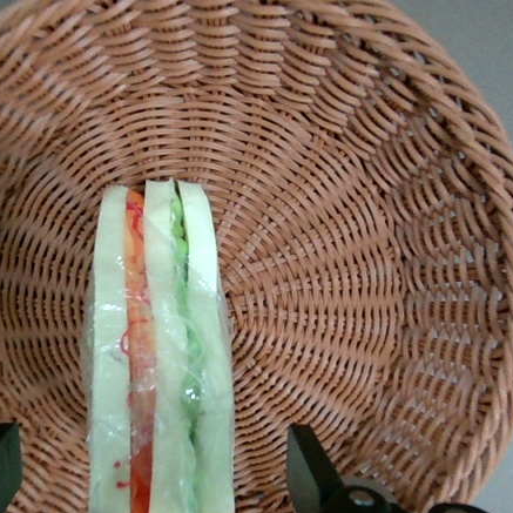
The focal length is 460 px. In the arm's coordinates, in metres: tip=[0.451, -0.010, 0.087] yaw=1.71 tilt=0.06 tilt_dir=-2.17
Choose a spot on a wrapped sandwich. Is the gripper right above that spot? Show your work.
Wrapped sandwich: pixel (160, 387)
Spot straight below the gripper: (157, 433)
Gap right in the picture ≈ 0.002 m
Gap up in the picture ≈ 0.021 m
Picture right, in the arm's axes = (cos(yaw), sin(yaw)) = (cos(1.71), sin(1.71)) = (-0.139, 0.990)
Picture up, in the arm's axes = (-sin(yaw), cos(yaw)) = (-0.990, -0.139)
Move = gap right × picture right + gap up × picture up = 0.002 × (-0.139, 0.990) + 0.021 × (-0.990, -0.139) = (-0.021, -0.001) m
New position = tip + move = (0.451, -0.010) + (-0.021, -0.001) = (0.430, -0.011) m
Length of the move = √((-0.021)² + (-0.001)²) = 0.021 m
Lined up (within 0.02 m)? 0.021 ≥ 0.02, so no
